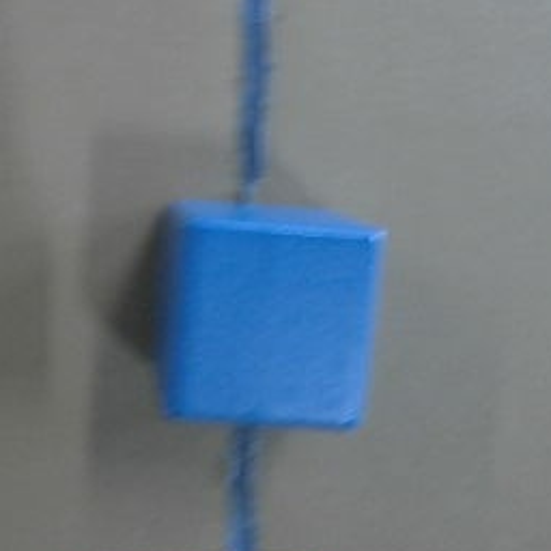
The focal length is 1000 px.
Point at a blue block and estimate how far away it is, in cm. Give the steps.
Pixel: (270, 295)
Edges: (164, 308), (374, 324)
Span in the image = sqrt((374 - 164)^2 + (324 - 308)^2) = 211 px
True span: about 5.3 cm
Depth = focal length * true span / span in the image = 1000 * 5.3 / 211 = 25.1 cm
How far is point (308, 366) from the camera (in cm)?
25.1
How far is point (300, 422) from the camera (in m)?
0.25
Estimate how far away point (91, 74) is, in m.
0.29
